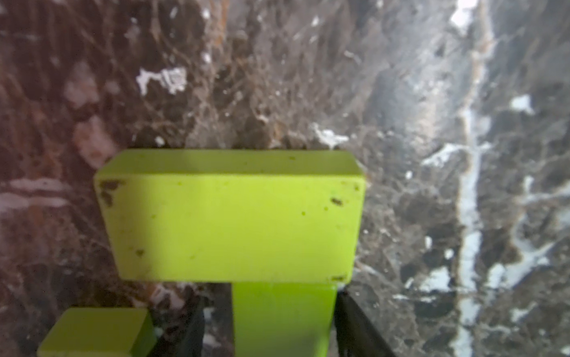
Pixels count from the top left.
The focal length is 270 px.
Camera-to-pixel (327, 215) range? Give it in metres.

0.064 m

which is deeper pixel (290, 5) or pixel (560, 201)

Pixel (560, 201)

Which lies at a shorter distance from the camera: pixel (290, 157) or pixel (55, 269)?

Pixel (290, 157)

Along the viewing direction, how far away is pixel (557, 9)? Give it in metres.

0.060 m

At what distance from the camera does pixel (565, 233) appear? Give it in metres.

0.088 m

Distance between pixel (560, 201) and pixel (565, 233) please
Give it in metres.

0.012 m

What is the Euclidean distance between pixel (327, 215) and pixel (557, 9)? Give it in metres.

0.065 m

